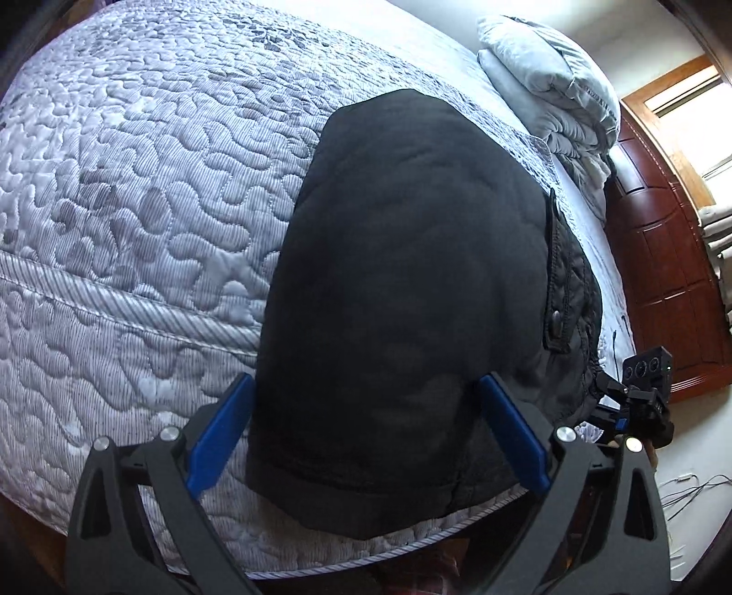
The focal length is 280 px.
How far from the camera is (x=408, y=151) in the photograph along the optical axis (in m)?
0.126

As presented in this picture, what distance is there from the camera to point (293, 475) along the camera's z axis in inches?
3.83

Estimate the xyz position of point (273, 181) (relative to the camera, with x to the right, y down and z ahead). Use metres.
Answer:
(-0.063, -0.080, 0.166)

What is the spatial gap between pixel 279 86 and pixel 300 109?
40 mm

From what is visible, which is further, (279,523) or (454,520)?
(454,520)

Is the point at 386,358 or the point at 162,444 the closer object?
the point at 162,444

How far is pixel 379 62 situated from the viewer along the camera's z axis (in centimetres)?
37.8

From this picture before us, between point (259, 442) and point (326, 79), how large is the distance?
0.365m

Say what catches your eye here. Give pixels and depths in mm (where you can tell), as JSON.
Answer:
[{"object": "reddish-brown wooden door", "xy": [664, 256]}, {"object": "black padded fabric pants", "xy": [402, 292], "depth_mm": 108}, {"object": "metal snap button", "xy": [557, 317]}, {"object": "grey-white quilted mattress cover", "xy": [137, 192]}]

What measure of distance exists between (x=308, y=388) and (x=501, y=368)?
0.283ft

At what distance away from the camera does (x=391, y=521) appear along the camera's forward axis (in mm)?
92

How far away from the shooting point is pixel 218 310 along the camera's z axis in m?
0.132

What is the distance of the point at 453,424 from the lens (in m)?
0.104

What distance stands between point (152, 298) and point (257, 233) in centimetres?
7.1

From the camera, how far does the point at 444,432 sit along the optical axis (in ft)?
0.336

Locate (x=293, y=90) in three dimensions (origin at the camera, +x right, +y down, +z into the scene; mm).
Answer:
(-74, -210, 213)

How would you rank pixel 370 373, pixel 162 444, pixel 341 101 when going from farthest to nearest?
pixel 341 101, pixel 370 373, pixel 162 444

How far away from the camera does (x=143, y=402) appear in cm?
9.8
